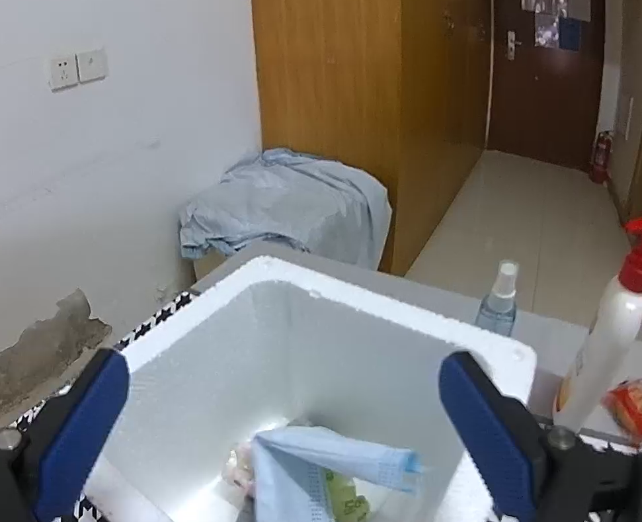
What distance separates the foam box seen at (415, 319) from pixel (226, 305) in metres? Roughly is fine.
0.10 metres
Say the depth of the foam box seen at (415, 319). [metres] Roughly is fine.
0.21 metres
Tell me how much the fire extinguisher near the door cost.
I can't tell its price from the photo.
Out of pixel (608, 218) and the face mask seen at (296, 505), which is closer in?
the face mask seen at (296, 505)
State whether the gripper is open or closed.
It is open.
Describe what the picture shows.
A gripper with two blue-padded fingers is over a white foam box holding a light blue face mask and a few other items, with bottles beside it and a hallway leading to a dark brown door in the background.
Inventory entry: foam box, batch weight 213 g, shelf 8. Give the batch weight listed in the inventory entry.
213 g
